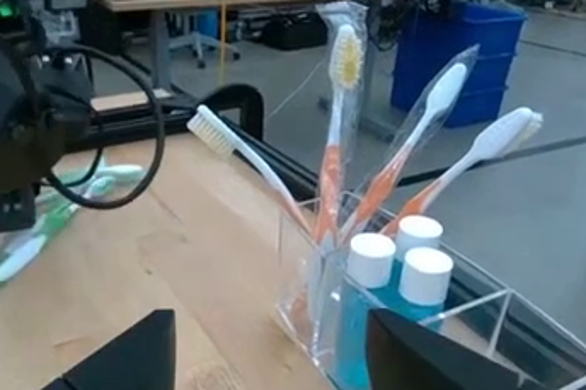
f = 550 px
(1) Estimate the sideways and vertical offset of the white-and-orange toothbrush at column 443, row 94 from the gripper's line of sight.
Solution: right by 12.2 centimetres, then up by 2.1 centimetres
(2) What forward distance along the approach axis separates the fingertips from the white-and-orange toothbrush at column 443, row 94?
Solution: roughly 23.1 centimetres
